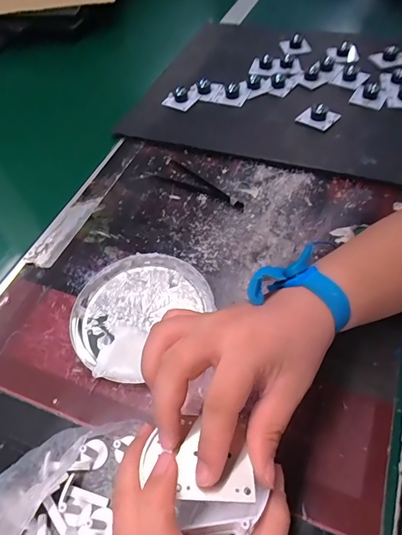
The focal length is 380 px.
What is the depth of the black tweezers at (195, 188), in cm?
45.6
